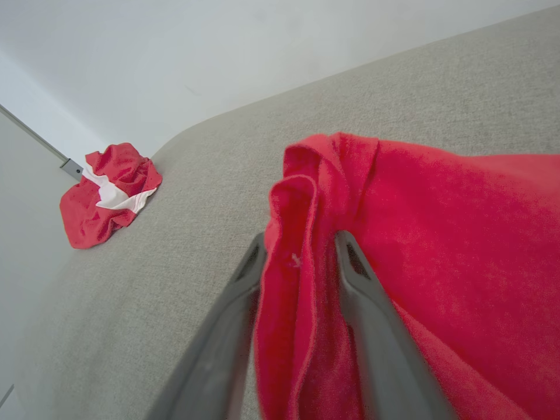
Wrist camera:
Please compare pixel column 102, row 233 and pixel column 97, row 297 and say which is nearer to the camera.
Pixel column 97, row 297
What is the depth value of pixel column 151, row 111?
86 cm
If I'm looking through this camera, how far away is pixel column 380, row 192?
14 cm
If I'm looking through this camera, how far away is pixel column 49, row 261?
97 cm
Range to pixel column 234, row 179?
28 cm
